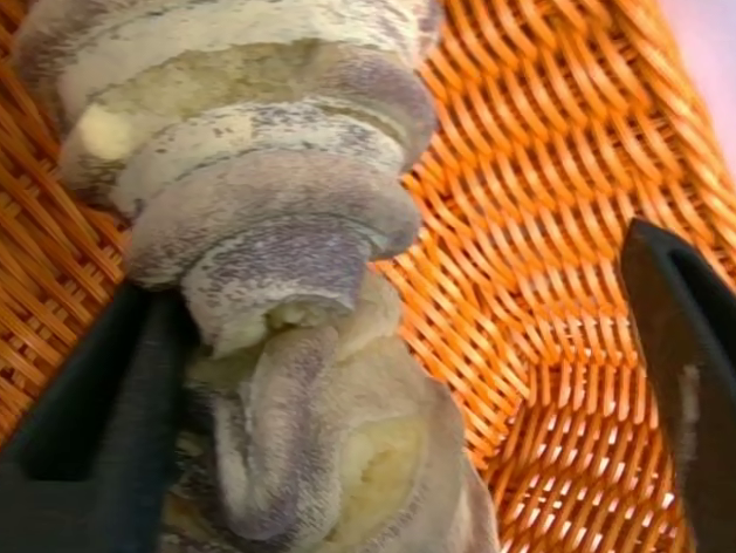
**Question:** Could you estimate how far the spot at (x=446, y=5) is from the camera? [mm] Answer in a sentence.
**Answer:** From where the picture was taken, the spot at (x=446, y=5) is about 201 mm away.

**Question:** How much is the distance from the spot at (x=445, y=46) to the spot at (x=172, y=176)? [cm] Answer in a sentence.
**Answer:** The actual distance between the spot at (x=445, y=46) and the spot at (x=172, y=176) is close to 13.3 cm.

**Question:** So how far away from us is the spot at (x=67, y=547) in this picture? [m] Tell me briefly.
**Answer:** The depth of the spot at (x=67, y=547) is 0.068 m.

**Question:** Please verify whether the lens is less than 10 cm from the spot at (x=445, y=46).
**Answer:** nope

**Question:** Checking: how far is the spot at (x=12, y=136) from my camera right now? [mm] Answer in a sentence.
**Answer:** In this image, the depth of the spot at (x=12, y=136) is roughly 167 mm.

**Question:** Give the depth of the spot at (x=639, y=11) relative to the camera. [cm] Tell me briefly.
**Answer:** The spot at (x=639, y=11) is at a depth of 18.5 cm.

